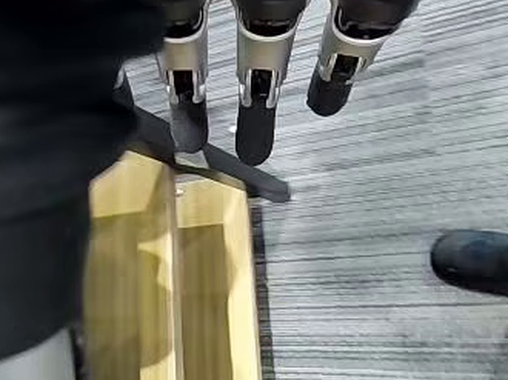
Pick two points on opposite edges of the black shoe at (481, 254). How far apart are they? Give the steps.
Actual span ≈ 6.4 cm
Endpoints: (477, 290), (484, 232)
Span in the image = √((484 - 477)² + (290 - 232)²) = 58 px
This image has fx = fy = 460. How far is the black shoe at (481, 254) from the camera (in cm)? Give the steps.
Depth = focal length × actual span / span in the image = 460 × 6.4 / 58 = 50.8 cm
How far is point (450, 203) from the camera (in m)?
0.534
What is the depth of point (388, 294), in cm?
55.1
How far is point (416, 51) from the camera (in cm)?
57.5
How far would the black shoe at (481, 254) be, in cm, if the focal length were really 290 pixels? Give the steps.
Depth = focal length × actual span / span in the image = 290 × 6.4 / 58 = 32.0 cm
